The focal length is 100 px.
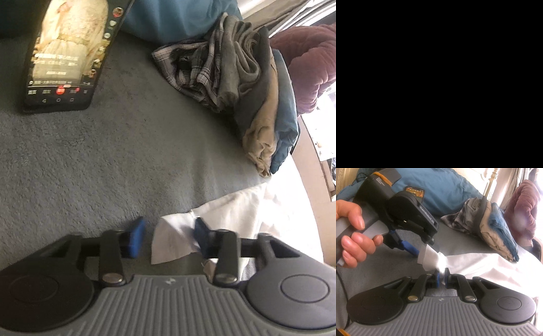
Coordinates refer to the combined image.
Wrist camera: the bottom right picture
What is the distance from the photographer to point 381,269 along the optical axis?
0.593 feet

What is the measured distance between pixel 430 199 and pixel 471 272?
34.3 centimetres

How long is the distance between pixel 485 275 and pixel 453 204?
1.187 ft

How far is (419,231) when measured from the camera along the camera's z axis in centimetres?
17.2

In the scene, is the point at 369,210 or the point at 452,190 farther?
the point at 452,190

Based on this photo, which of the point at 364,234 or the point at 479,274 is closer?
the point at 364,234

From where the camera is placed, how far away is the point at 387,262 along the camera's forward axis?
0.201 metres

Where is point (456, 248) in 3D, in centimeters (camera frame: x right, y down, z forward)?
(4.8, -0.6, 31.9)

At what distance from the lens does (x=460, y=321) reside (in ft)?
0.127

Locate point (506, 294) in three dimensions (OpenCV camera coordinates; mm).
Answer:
(48, 33, 54)

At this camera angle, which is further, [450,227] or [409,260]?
[450,227]

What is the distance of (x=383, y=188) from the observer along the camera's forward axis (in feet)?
0.351

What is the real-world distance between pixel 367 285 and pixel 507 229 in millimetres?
438

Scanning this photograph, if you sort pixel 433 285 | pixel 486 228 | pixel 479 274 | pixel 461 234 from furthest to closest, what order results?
pixel 461 234 > pixel 486 228 > pixel 479 274 > pixel 433 285

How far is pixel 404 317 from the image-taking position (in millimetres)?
39

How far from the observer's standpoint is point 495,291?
0.061 meters

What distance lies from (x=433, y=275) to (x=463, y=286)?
0.132 feet

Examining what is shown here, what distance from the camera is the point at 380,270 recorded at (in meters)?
0.178

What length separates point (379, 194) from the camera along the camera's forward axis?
0.107 meters

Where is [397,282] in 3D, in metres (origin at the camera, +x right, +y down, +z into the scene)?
(-0.040, 0.029, 0.078)

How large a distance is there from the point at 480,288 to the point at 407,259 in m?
0.196

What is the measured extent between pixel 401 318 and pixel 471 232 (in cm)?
40.4

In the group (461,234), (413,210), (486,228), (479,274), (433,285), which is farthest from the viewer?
(461,234)
